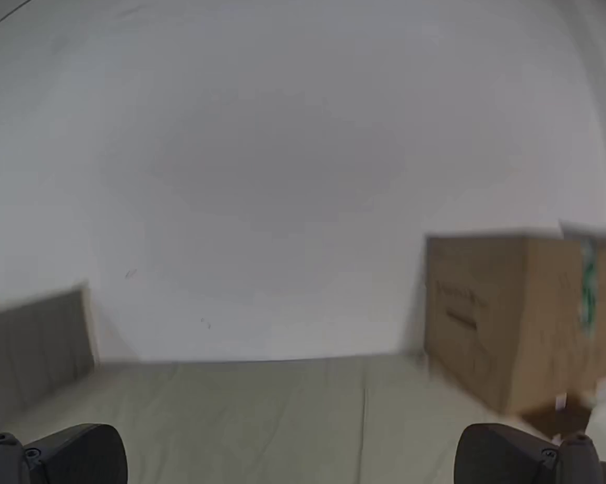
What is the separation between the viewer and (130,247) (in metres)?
1.138

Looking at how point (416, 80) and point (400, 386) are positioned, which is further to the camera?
point (416, 80)

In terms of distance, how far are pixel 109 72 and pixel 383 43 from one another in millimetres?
1308

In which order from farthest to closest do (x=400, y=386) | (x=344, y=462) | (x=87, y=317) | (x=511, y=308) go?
(x=87, y=317) → (x=400, y=386) → (x=511, y=308) → (x=344, y=462)

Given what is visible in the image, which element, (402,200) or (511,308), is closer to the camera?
(511,308)

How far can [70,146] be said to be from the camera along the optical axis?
1130 mm

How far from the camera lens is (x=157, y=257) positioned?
1141 mm

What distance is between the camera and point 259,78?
3.787ft

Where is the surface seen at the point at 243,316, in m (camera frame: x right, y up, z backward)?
(-0.241, -0.297, -1.146)

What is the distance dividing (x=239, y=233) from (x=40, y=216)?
1.091 m

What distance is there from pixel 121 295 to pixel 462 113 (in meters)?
1.727

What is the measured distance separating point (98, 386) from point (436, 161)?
64.88 inches

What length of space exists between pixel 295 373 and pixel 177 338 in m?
0.549

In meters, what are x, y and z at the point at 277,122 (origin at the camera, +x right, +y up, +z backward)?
(-0.099, 0.490, -1.155)

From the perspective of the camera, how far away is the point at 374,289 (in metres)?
1.161

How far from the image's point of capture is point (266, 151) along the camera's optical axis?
1.154 meters

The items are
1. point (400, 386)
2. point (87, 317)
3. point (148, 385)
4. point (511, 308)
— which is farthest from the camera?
point (87, 317)

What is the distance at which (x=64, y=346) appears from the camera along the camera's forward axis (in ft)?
2.830

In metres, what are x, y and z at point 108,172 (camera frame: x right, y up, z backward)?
(-0.863, 0.348, -1.137)

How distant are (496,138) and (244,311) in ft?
4.525

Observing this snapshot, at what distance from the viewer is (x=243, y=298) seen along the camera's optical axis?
1148mm

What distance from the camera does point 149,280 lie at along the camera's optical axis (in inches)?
44.84

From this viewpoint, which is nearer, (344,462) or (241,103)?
(344,462)
